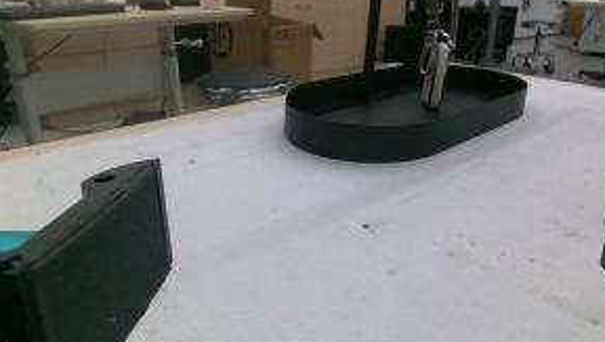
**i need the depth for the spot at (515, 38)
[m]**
About 3.84 m from the camera.

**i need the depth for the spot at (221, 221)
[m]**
About 0.27 m from the camera.

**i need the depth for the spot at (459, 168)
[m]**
About 0.33 m from the camera.

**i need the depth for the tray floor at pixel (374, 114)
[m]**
About 0.46 m from the camera.

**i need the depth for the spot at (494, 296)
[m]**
About 0.20 m from the camera.

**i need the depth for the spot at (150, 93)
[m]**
About 1.99 m from the camera.

